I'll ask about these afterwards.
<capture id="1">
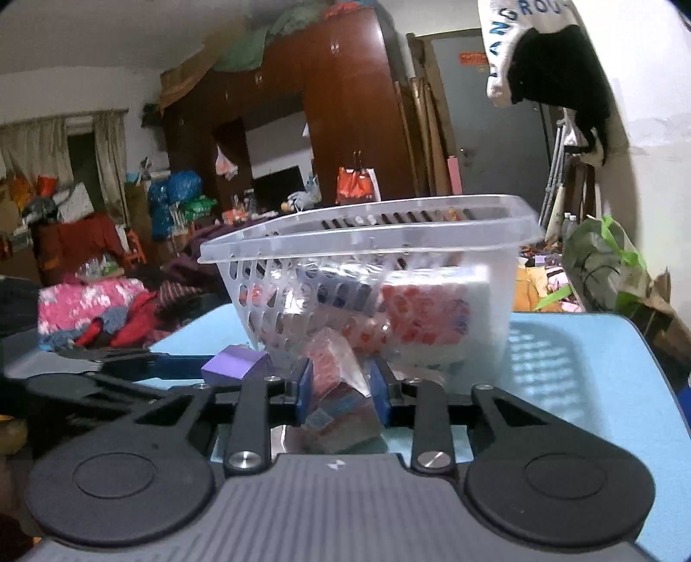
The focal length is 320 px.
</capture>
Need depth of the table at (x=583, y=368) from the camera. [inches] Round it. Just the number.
8
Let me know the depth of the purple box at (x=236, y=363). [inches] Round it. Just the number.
8
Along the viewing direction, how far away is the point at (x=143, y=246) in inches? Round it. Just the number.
125
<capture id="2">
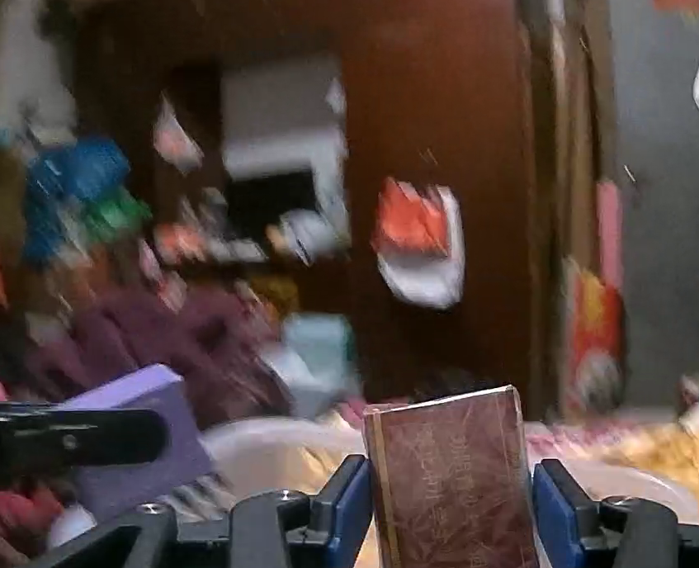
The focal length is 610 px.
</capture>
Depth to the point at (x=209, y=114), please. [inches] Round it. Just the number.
133
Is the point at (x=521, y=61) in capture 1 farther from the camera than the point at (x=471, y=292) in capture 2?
nope
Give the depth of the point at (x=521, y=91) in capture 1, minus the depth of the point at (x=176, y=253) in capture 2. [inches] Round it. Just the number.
-89
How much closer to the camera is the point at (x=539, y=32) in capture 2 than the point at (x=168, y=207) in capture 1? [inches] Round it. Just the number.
22
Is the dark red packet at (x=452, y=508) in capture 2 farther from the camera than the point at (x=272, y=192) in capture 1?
nope
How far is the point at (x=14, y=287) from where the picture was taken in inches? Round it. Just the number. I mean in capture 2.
130
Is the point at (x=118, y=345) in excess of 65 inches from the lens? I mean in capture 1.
nope
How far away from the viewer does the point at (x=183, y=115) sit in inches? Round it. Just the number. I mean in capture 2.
127
